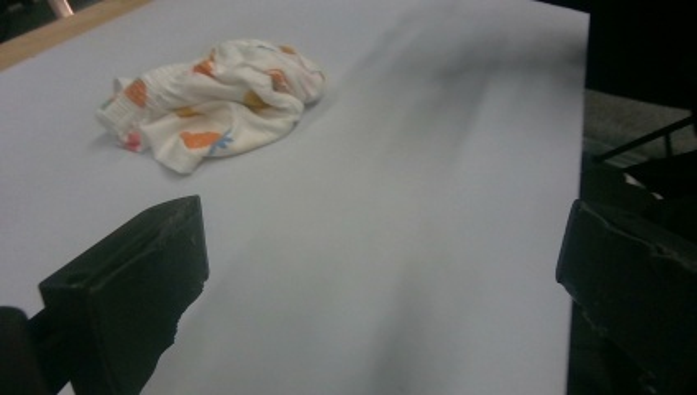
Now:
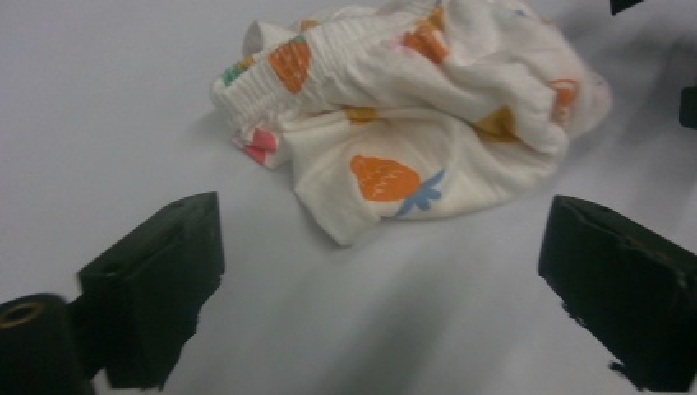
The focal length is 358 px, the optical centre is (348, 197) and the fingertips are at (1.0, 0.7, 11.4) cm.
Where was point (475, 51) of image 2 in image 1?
[228, 66]
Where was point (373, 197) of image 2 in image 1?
[194, 147]
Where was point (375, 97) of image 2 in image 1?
[185, 99]
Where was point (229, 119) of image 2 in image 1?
[110, 129]
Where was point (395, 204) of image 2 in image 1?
[206, 148]
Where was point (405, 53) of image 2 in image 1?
[193, 74]
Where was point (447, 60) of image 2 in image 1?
[213, 72]
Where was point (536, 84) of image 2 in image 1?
[257, 74]
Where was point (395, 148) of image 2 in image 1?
[209, 126]
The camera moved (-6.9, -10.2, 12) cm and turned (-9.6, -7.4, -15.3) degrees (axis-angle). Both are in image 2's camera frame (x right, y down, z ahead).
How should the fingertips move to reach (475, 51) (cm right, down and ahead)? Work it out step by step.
Same point in image 1: (228, 66)
Lens distortion: small
Without the rotation = (228, 66) rotated by (9.6, 7.4, 15.3) degrees = (318, -25)
Parallax in x = 318 − 475 = -157 px
Pixels from centre = 318 − 348 = -30 px
Depth = (focal length × move right − pixels from centre × move ahead) / parallax = (358 × (-6.9) − (-30) × 12) / (-157) = (-2470.2 − (-360)) / (-157) = -2110.2 / (-157) = 13.4 cm
Right of the camera = (x − centre x) × depth / focal length = (475 − 348) × 13.4 / 358 = 4.8 cm
Down from the camera = (y − centre y) × depth / focal length = (51 − 197) × 13.4 / 358 = -5.5 cm
From the fingertips = (right, down, depth) − fingertips = (4.8, -5.5, 13.4) − (1.0, 0.7, 11.4) = (3.8, -6.2, 2.0) cm
If I closed now, would that point be between the fingertips? no
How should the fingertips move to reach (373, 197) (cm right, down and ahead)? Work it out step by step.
Same point in image 1: (194, 147)
Lens distortion: small
Without the rotation = (194, 147) rotated by (9.6, 7.4, 15.3) degrees = (266, 54)
Parallax in y = 54 − 197 = -143 px
Pixels from centre = 54 − 197 = -143 px
Depth = (focal length × move down − pixels from centre × move ahead) / parallax = (358 × (-10.2) − (-143) × 12) / (-143) = (-3651.6 − (-1716)) / (-143) = -1935.6 / (-143) = 13.5 cm
Right of the camera = (x − centre x) × depth / focal length = (373 − 348) × 13.5 / 358 = 0.9 cm
Down from the camera = (y − centre y) × depth / focal length = (197 − 197) × 13.5 / 358 = 0.0 cm
From the fingertips = (right, down, depth) − fingertips = (0.9, 0.0, 13.5) − (1.0, 0.7, 11.4) = (-0.1, -0.7, 2.1) cm
If I closed now, would that point be between the fingertips? no
